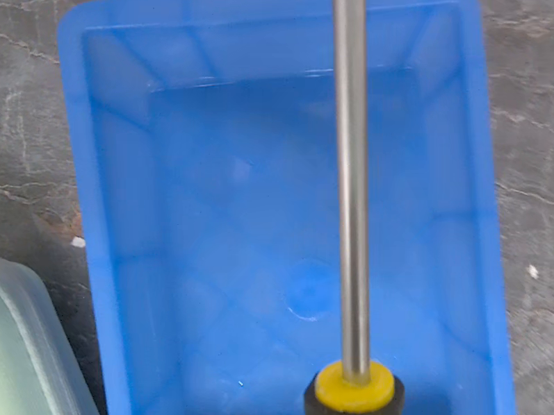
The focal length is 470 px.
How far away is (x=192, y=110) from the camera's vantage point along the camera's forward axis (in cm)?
21.4

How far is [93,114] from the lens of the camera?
160 mm

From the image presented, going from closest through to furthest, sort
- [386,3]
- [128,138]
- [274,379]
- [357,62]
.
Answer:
1. [357,62]
2. [386,3]
3. [128,138]
4. [274,379]

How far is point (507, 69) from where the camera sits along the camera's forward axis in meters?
0.211

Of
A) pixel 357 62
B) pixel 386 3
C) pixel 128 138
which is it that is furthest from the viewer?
pixel 128 138

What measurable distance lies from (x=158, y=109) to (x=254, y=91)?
0.041m

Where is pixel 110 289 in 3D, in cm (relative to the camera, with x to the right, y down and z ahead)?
(-5.0, 2.4, 15.5)

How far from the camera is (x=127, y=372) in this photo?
15.5 cm

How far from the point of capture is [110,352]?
0.154 metres

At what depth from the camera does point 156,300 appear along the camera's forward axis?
18.8cm

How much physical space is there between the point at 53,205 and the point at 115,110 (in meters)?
0.065

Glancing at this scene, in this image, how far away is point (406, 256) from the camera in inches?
8.05

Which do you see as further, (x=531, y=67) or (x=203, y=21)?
(x=531, y=67)

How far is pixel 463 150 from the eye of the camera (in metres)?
0.158

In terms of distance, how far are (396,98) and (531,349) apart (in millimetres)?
128

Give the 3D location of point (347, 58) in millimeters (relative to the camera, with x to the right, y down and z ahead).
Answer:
(10, -19, 64)

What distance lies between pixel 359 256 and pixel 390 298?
0.146m

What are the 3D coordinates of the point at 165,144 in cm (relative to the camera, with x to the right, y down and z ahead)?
(-4.5, -2.4, 21.3)

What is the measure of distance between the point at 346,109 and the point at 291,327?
0.508ft

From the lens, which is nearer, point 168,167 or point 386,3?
point 386,3

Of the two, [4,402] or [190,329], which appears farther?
[190,329]

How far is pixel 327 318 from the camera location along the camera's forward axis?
0.206 m

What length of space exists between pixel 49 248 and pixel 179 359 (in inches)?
2.79
